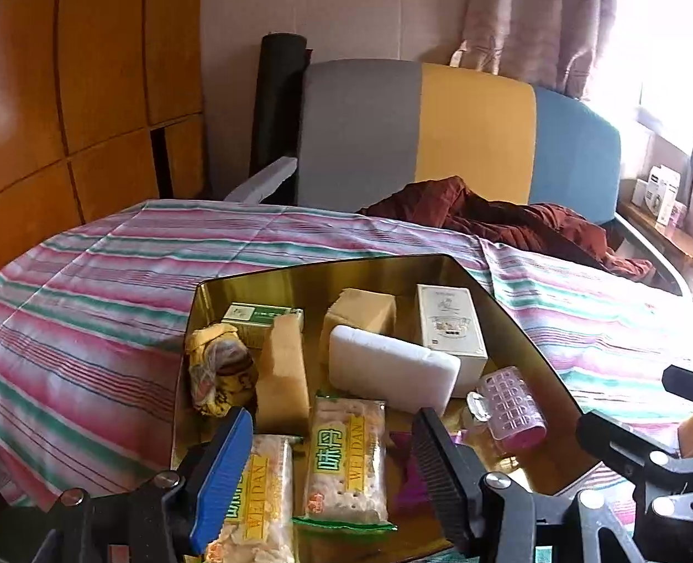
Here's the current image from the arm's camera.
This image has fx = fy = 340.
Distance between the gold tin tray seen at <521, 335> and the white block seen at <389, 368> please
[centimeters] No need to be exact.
12 cm
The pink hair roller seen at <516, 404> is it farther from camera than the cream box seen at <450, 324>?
nope
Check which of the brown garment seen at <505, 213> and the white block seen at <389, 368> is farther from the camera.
the brown garment
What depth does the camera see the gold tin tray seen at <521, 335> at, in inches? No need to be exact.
10 in
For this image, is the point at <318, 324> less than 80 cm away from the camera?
yep
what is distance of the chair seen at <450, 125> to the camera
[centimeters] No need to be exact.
94 cm
